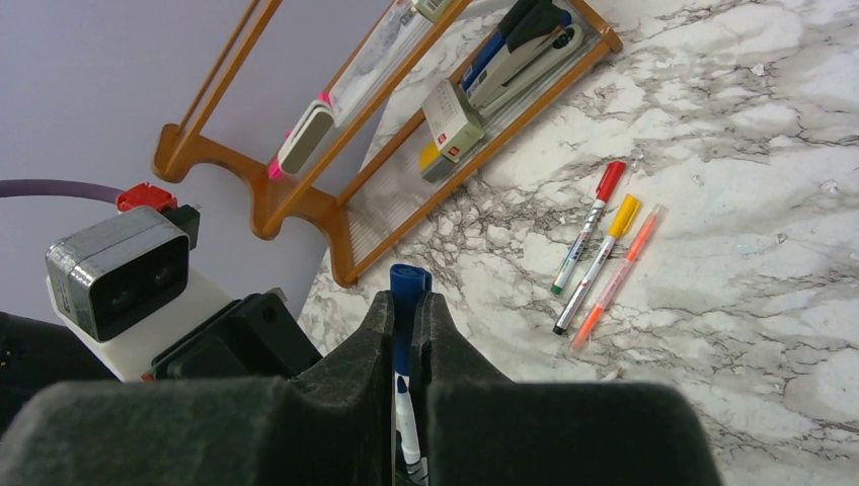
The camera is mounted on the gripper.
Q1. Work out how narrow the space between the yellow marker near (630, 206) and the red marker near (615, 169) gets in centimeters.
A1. roughly 2 cm

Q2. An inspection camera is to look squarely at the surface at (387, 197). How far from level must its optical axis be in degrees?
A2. roughly 89°

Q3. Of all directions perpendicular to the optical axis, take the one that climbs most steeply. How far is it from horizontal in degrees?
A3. roughly 51°

